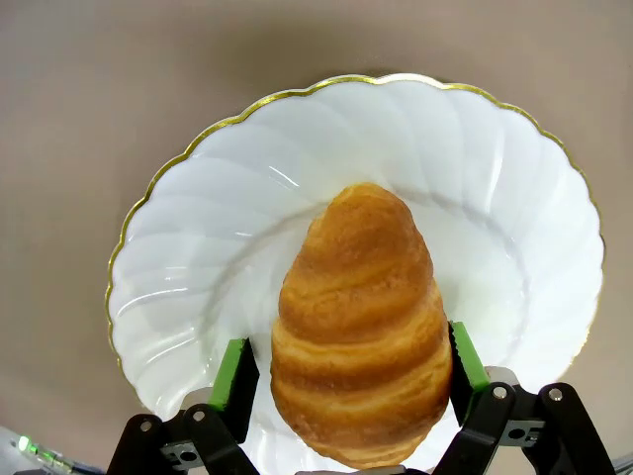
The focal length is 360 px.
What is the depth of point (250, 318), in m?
0.134
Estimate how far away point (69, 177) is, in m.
0.112
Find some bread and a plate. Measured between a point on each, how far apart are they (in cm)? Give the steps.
Bread: at (358, 335), depth ≈ 10.4 cm
Plate: at (198, 247), depth ≈ 11.7 cm
Offset across the image ≈ 5.9 cm
Depth offset = 11.7 - 10.4 = 1.3 cm
Distance = sqrt(offset across the image^2 + depth offset^2) = sqrt(5.9^2 + 1.3^2) = 6.0 cm
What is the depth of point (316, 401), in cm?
10.9
